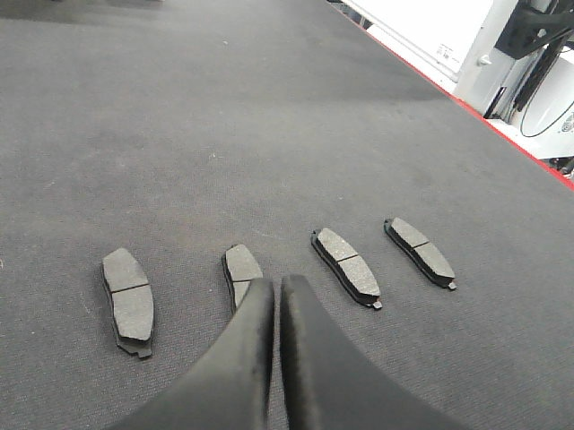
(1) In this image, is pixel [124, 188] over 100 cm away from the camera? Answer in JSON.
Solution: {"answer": false}
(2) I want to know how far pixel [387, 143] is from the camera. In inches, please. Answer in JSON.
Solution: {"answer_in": 29.2}
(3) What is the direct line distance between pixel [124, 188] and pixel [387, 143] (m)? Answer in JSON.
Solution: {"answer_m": 0.438}
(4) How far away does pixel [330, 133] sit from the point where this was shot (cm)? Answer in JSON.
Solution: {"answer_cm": 72.3}
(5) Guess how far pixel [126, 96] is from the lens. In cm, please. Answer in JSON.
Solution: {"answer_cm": 65.9}
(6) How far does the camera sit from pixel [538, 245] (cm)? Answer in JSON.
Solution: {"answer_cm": 61.4}
